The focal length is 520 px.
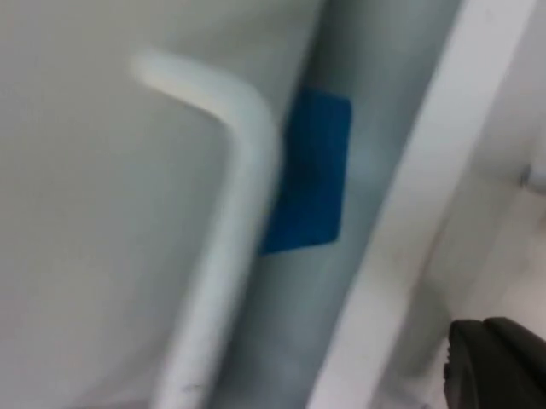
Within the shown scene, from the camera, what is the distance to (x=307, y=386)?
192 mm

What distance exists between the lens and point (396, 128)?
0.554 feet

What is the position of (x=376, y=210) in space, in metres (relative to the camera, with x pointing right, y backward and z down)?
(0.033, -0.174, -0.001)

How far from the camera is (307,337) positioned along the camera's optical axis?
0.627 feet

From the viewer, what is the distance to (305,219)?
18.4cm

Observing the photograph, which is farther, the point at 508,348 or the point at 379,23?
the point at 379,23

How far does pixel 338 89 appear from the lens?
0.180 metres

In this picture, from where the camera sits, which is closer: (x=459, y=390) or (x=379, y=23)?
(x=459, y=390)

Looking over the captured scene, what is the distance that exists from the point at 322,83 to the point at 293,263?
66 millimetres

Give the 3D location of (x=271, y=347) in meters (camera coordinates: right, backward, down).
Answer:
(-0.002, -0.201, 0.051)

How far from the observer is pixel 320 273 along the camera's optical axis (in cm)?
18.7

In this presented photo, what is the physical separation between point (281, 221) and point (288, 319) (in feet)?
0.125

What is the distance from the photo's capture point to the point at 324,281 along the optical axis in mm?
186

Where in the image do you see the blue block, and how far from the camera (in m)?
(311, 170), 0.183 m

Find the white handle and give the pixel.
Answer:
[223,221]

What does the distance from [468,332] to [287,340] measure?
0.321 feet

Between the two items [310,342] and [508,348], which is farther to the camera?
[310,342]

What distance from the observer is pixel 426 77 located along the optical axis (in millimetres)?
163

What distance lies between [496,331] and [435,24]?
9.6cm
